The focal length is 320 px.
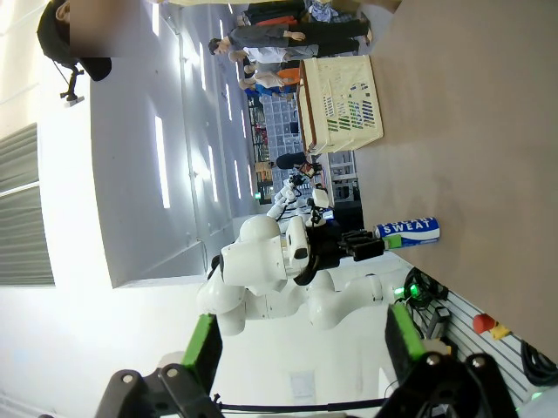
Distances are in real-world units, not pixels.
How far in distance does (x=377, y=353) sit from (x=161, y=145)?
10.442 ft

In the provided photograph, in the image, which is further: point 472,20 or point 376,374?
point 376,374

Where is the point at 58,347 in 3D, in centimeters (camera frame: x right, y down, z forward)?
(-219.7, 129.2, 234.9)

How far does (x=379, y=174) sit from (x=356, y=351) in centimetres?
169.5

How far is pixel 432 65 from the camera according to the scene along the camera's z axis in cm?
45.8

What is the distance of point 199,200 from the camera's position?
175.38 inches

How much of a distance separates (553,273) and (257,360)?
2238 mm

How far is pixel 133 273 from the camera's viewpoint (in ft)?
8.701

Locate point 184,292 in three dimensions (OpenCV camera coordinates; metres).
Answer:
(-0.738, 0.568, 2.234)

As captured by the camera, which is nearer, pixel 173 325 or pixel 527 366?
pixel 527 366

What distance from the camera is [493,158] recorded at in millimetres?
344

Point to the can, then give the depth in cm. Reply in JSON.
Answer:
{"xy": [409, 230], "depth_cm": 55.9}

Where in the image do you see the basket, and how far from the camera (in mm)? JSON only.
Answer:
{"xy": [340, 104], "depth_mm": 808}

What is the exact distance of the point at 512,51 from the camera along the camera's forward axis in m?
0.254

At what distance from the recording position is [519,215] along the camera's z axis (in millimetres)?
305

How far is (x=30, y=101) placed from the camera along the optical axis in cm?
218.6

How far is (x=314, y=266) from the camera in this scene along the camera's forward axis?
57.4cm

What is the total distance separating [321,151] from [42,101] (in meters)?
2.771

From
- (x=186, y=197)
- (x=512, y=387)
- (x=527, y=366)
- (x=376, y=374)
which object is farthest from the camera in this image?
(x=186, y=197)
